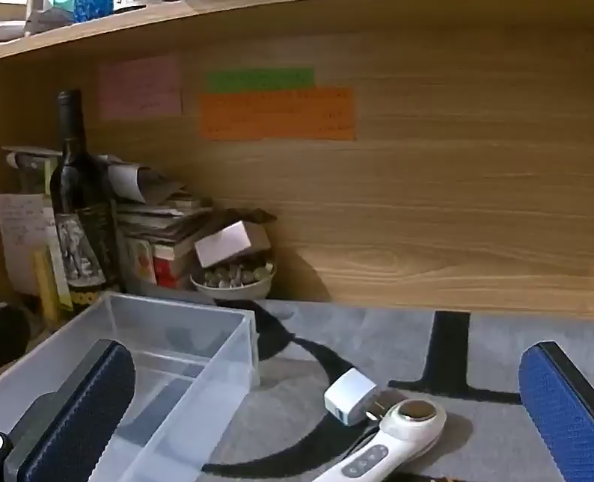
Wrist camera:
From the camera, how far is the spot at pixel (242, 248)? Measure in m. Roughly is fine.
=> 0.55 m.
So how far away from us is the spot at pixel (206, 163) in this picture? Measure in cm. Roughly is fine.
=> 62 cm.
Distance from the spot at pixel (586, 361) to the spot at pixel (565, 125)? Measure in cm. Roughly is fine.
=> 26 cm.
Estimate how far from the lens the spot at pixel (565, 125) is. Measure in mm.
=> 451 mm.
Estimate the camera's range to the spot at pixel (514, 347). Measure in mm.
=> 427 mm.
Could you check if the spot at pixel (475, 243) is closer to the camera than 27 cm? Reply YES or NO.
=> NO.
